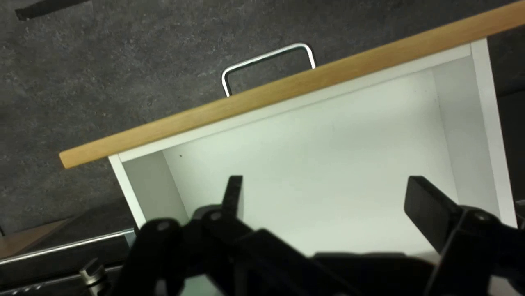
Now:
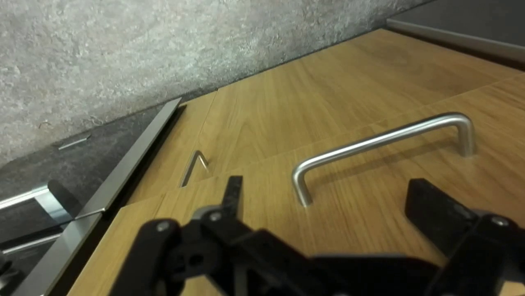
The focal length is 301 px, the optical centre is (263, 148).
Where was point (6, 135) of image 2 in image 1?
[89, 188]
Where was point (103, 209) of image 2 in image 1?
hidden
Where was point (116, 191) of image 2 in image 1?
hidden
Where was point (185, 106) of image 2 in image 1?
hidden
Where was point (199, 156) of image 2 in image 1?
hidden
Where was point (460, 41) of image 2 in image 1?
hidden
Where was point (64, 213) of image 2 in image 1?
hidden
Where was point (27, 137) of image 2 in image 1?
[103, 191]
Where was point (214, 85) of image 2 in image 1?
hidden
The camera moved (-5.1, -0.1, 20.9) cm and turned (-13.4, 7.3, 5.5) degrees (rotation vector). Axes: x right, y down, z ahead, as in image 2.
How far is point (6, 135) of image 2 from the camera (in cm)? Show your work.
Same point in image 1: (89, 188)
Lens distortion: small
Without the rotation = (89, 188) rotated by (13.4, -7.3, -5.5) degrees = (37, 137)
Shift in x = 37 - 6 = 31 px
Pixels from centre = 37 - 263 = -226 px
Depth = (focal length × move right - pixels from centre × move ahead) / shift = (301 × (-5.1) - (-226) × 20.9) / 31 = (-1535.1 - (-4723.4)) / 31 = 3188.3 / 31 = 102.8 cm
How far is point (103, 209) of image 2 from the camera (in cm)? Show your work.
Same point in image 1: hidden, so can't triangulate
Depth ≈ 39.5 cm
